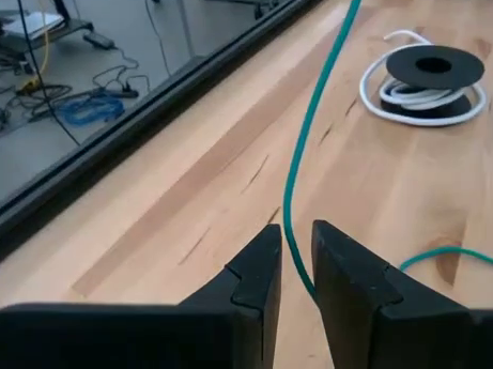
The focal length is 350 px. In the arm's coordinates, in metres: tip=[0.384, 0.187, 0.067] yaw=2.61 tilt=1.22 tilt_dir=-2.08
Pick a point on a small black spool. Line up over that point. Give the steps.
Small black spool: at (436, 67)
Spot straight below the gripper: (302, 337)
Offset right in the image ≈ 0.117 m
Offset up in the image ≈ 0.184 m
Image right, in the arm's axes = (cos(yaw), sin(yaw)) = (cos(2.61), sin(2.61)) = (-0.862, 0.507)
Image up, in the arm's axes = (-sin(yaw), cos(yaw)) = (-0.507, -0.862)
Move = offset right × image right + offset up × image up = 0.117 × (-0.862, 0.507) + 0.184 × (-0.507, -0.862) = (-0.194, -0.099) m
New position = tip + move = (0.384, 0.187) + (-0.194, -0.099) = (0.190, 0.088) m
Distance to move = √((-0.194)² + (-0.099)²) = 0.218 m
Lined up before the move (within 0.02 m)? 0.218 ≥ 0.02, so no
